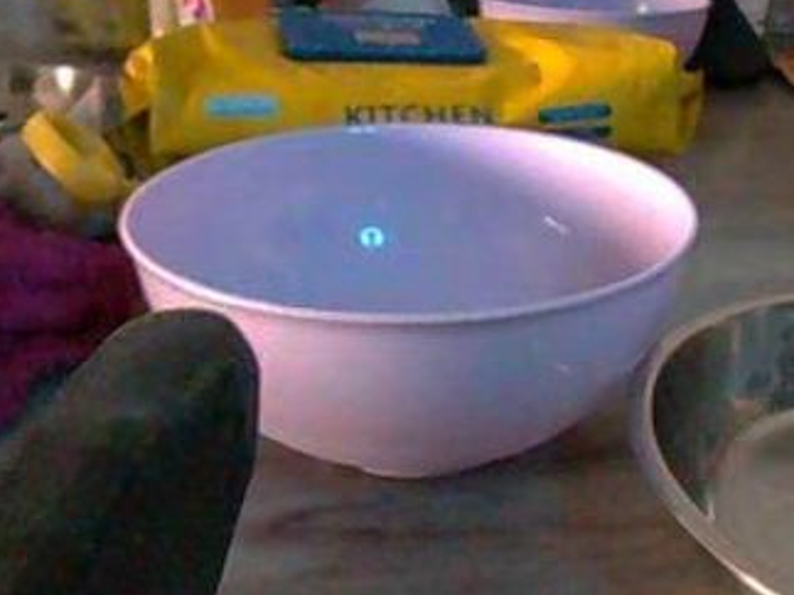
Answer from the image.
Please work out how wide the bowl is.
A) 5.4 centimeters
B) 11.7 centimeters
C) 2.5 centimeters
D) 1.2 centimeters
B) 11.7 centimeters
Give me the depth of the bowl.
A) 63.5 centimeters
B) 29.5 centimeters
B) 29.5 centimeters
